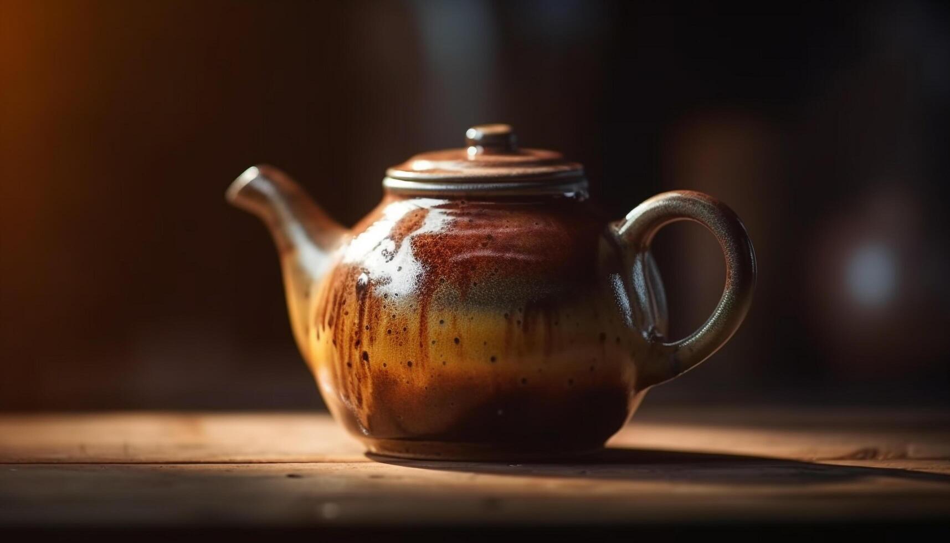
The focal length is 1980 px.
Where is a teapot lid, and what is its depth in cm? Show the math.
Position in the image: (487, 168)
Edge pixels: (386, 170), (583, 167)
Size in the image = √((583 − 386)² + (170 − 167)²) = 197 px
Actual size ≈ 8.5 cm
Distance = focal length × actual size ÷ size in the image = 1980 × 8.5 ÷ 197 = 85.4 cm
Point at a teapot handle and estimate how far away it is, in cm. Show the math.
Position in the image: (732, 291)
Edge pixels: (689, 190), (697, 363)
Size in the image = √((697 − 689)² + (363 − 190)²) = 173 px
Actual size ≈ 7.3 cm
Distance = focal length × actual size ÷ size in the image = 1980 × 7.3 ÷ 173 = 83.5 cm
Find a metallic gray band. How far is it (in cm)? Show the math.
Position in the image: (486, 187)
Edge pixels: (383, 187), (586, 187)
Size in the image = 586 − 383 = 203 px
Actual size ≈ 8.8 cm
Distance = focal length × actual size ÷ size in the image = 1980 × 8.8 ÷ 203 = 85.8 cm
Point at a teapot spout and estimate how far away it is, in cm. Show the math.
Position in the image: (289, 235)
Edge pixels: (261, 164), (305, 355)
Size in the image = √((305 − 261)² + (355 − 164)²) = 196 px
Actual size ≈ 9.1 cm
Distance = focal length × actual size ÷ size in the image = 1980 × 9.1 ÷ 196 = 91.9 cm
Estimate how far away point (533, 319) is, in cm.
82.2
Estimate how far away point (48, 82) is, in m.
1.199
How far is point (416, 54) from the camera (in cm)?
121.0
